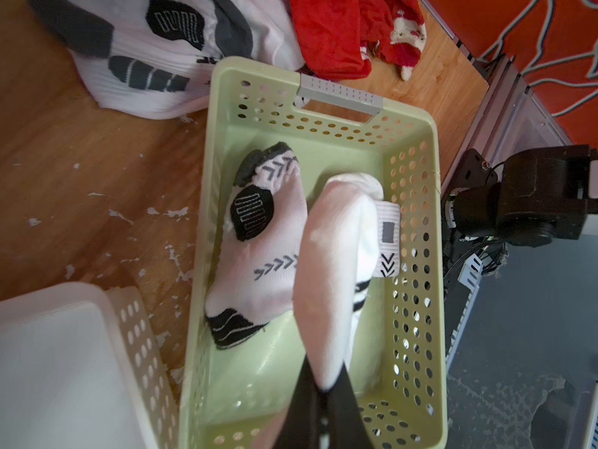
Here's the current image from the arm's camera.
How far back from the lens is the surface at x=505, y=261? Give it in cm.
Around 36.2 centimeters.
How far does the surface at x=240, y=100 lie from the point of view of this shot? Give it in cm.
Close to 22.1 centimeters.
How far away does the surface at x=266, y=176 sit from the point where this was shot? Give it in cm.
The depth is 21.4 centimeters.
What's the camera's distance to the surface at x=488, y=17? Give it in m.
Depth: 0.389 meters.
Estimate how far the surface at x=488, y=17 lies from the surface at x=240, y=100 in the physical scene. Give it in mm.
Estimated: 469 millimeters.
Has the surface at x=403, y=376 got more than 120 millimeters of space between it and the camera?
Yes.
